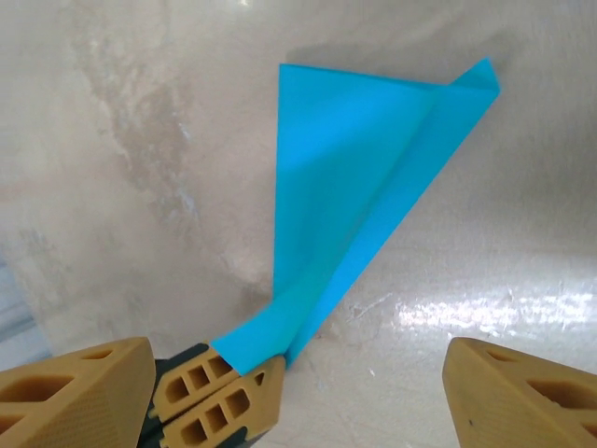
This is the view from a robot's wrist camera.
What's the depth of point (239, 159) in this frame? Approximately 18.5 centimeters.
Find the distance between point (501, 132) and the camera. Approximately 11.2 centimeters.
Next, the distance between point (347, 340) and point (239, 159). Approximately 10.5 centimeters.
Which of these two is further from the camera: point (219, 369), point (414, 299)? Point (219, 369).
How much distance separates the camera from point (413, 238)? Approximately 14.2 centimeters.
